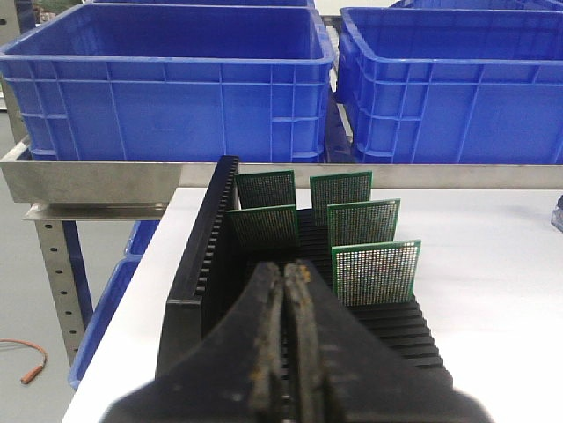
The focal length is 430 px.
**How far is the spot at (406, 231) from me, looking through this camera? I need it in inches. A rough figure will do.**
approximately 20in

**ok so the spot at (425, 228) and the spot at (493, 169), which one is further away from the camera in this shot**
the spot at (493, 169)

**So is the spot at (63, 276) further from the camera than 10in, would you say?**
yes

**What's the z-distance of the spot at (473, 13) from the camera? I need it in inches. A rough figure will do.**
approximately 31in

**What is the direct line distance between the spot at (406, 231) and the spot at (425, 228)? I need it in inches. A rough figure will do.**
approximately 1in

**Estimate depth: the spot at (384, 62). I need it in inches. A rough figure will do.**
approximately 21in

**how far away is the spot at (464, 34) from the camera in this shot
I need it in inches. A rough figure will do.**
approximately 32in

